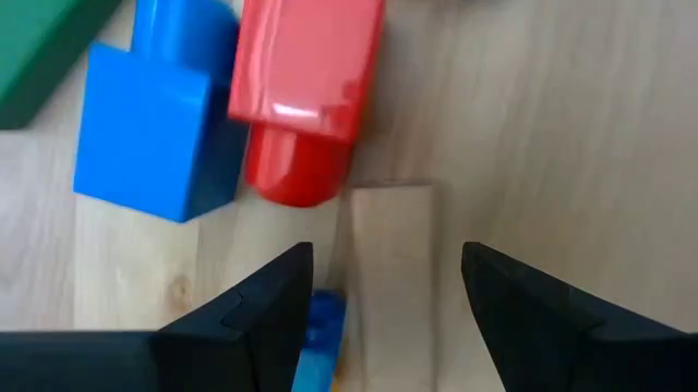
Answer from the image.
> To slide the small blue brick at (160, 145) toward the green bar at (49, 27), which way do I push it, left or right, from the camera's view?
Left
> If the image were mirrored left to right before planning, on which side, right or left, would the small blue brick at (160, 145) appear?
Right
